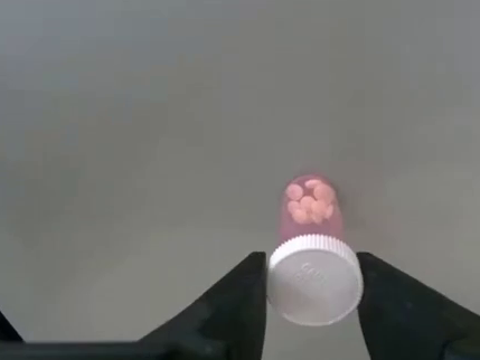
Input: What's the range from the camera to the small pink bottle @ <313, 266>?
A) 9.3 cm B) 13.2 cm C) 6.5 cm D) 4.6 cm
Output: A
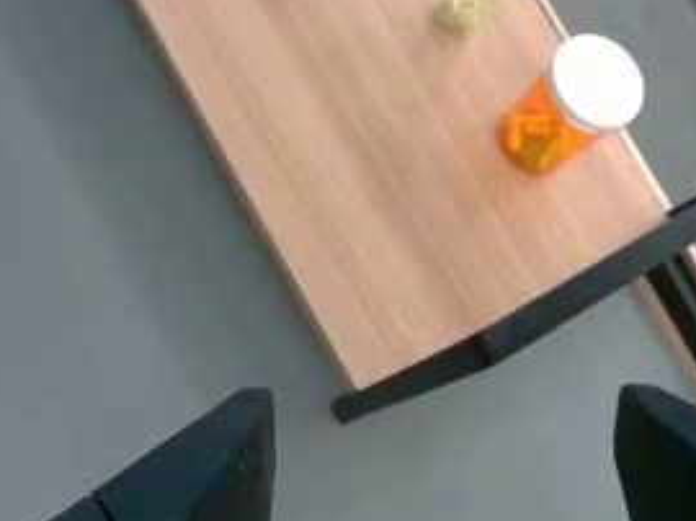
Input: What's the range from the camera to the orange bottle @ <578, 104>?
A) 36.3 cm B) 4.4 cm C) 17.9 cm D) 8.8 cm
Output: A
